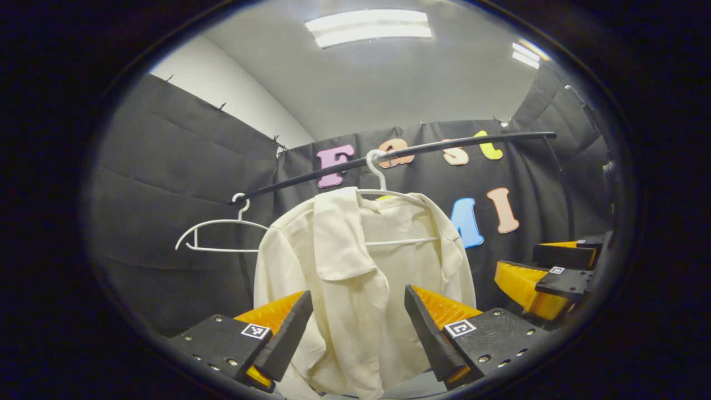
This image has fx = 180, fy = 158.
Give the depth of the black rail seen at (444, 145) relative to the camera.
about 31 centimeters

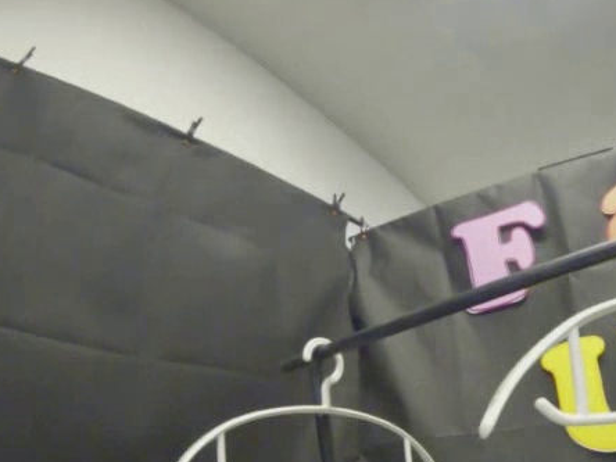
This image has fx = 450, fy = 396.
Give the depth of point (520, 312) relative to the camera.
about 95 centimeters

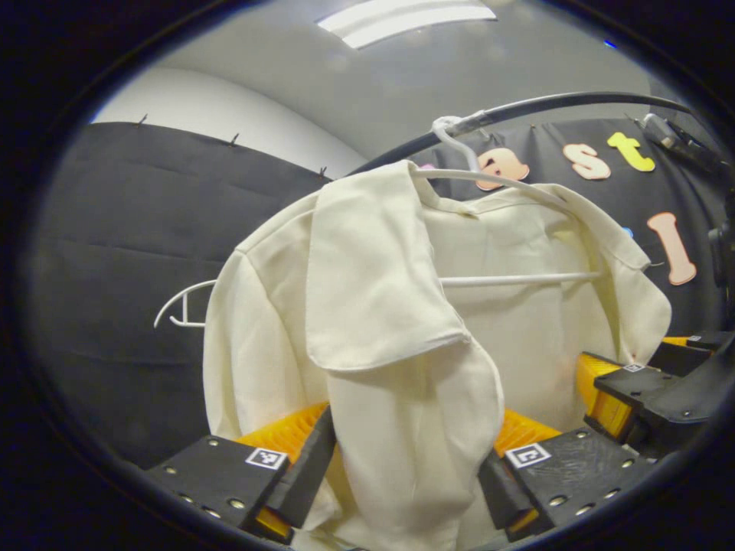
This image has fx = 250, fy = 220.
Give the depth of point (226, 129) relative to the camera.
about 112 centimeters

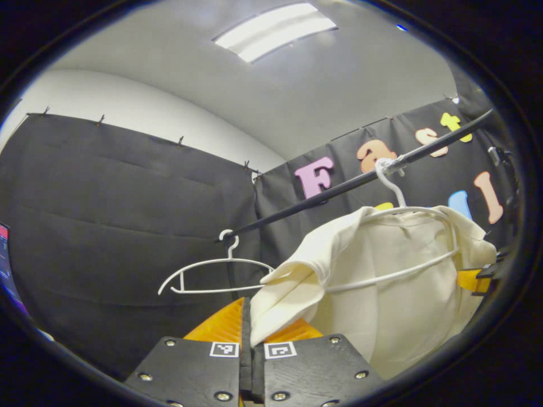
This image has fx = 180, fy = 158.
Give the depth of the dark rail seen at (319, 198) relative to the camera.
about 33 centimeters

